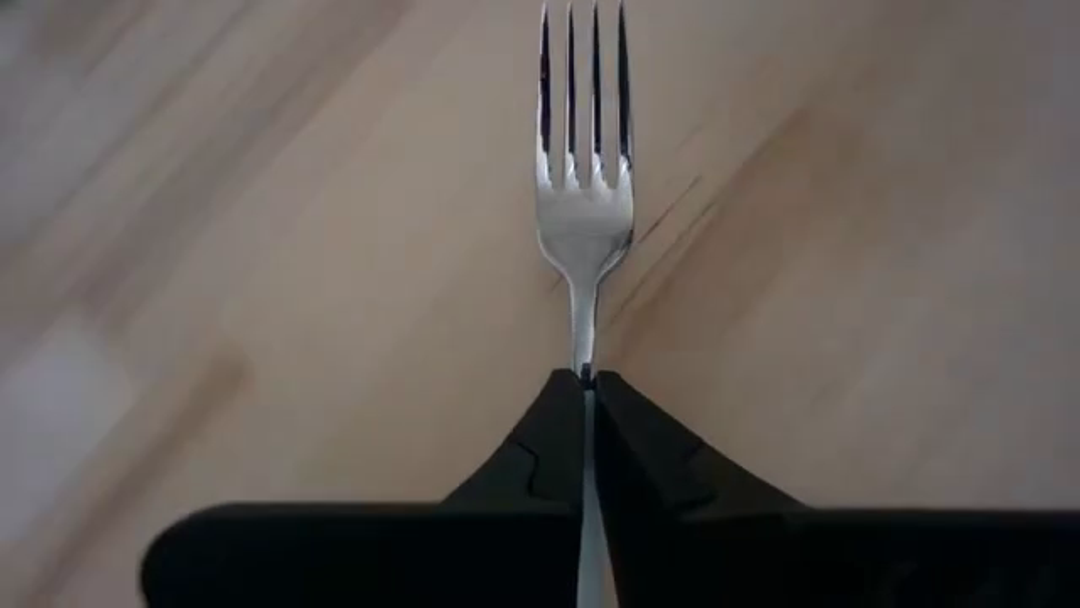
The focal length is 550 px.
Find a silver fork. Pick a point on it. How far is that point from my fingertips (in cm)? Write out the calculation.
Where the fingertips would meet: at (594, 404), depth ≈ 11.0 cm
Silver fork: at (583, 210), depth ≈ 12.4 cm
Ahead = object depth - fingertip depth = 12.4 - 11.0 = 1.4 cm
Right of the fingertips ≈ -0.1 cm
Down from the fingertips ≈ -4.1 cm
Distance = √(ahead² + right² + down²) = √(1.4² + (-0.1)² + (-4.1)²) = 4.3 cm
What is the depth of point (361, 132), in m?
0.158
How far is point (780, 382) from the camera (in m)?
0.122
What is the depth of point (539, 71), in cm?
15.2
